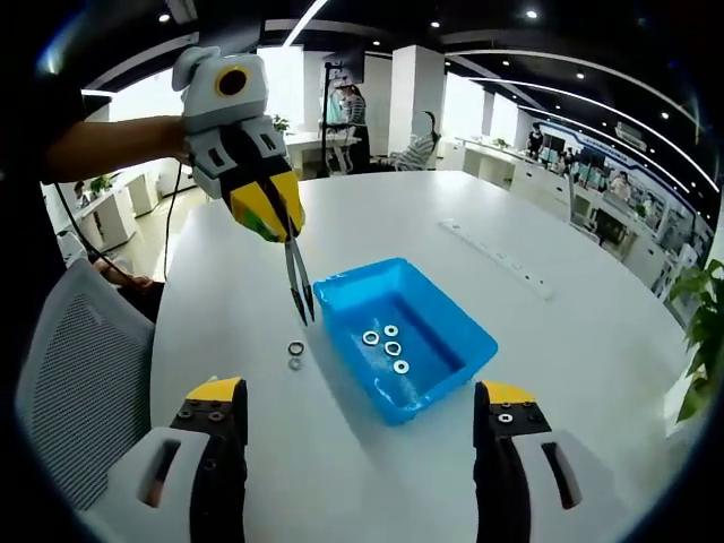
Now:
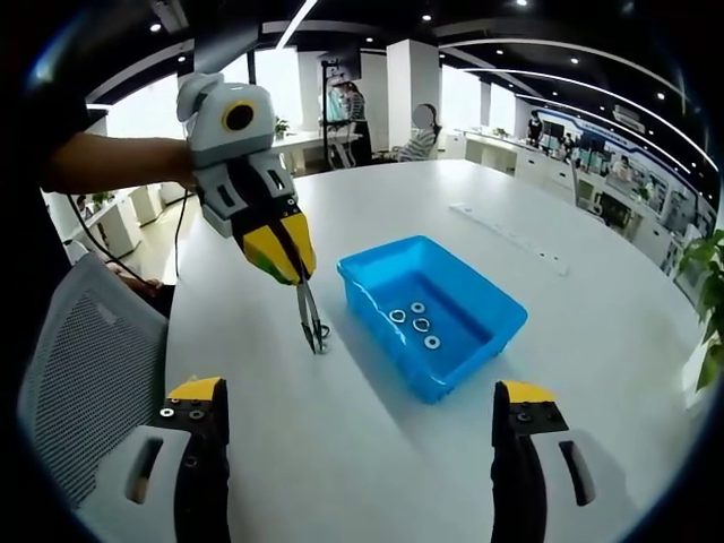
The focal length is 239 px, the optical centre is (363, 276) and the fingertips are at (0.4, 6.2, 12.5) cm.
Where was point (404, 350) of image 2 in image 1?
[372, 373]
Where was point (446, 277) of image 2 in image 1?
[422, 302]
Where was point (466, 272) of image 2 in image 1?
[441, 299]
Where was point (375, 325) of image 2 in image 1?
[346, 347]
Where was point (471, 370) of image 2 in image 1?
[437, 397]
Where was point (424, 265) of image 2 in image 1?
[402, 287]
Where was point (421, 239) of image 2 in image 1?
[400, 261]
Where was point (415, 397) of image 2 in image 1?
[382, 420]
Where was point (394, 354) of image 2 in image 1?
[362, 377]
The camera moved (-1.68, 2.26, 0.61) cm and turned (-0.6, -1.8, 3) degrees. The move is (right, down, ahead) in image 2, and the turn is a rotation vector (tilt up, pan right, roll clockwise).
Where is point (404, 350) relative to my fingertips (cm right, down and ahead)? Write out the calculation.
Match in image 1: (372, 373)
Lens distortion: too large to triangulate
Estimated depth ≈ 17.6 cm
Right of the camera ≈ 3.2 cm
Down from the camera ≈ 5.6 cm
From the fingertips = (right, down, depth) - fingertips = (3.2, 5.6, 17.6) - (0.4, 6.2, 12.5) = (2.8, -0.6, 5.1) cm
Between the fingers? no
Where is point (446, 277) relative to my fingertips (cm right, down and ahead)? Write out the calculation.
Match in image 1: (422, 302)
Lens distortion: small
Corrected for the turn = (422, 302) rotated by (0.6, 1.8, -3) degrees = (431, 296)
Shift in y = 296 - 277 = 19 px
Pixels from centre = 296 - 276 = 20 px
Depth = (focal length · move down - pixels from centre · move ahead) / shift = (239 · 2.26 - 20 · 0.61) / 19 = (540.14 - 12.2) / 19 = 527.94 / 19 = 27.8 cm
Right of the camera ≈ 10.1 cm
Down from the camera ≈ 0.1 cm
From the fingertips = (right, down, depth) - fingertips = (10.1, 0.1, 27.8) - (0.4, 6.2, 12.5) = (9.7, -6.1, 15.3) cm
Between the fingers? no
